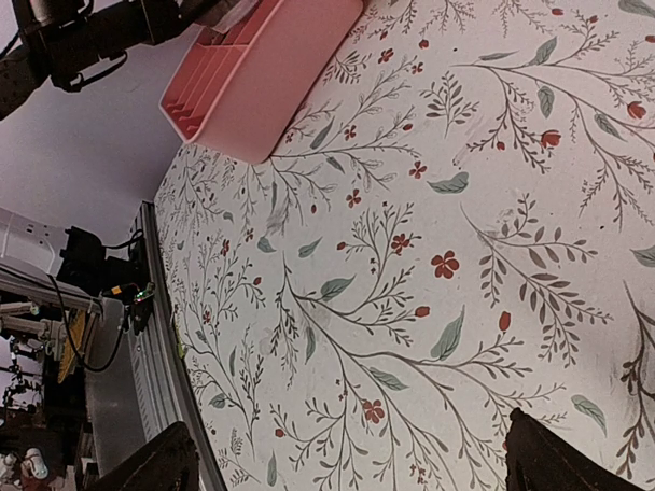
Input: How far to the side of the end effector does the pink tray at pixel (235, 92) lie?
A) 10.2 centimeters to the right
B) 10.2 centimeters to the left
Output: B
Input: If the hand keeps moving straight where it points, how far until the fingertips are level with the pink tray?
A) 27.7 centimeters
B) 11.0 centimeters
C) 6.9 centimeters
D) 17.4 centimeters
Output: A
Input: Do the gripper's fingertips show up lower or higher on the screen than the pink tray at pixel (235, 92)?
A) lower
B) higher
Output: A
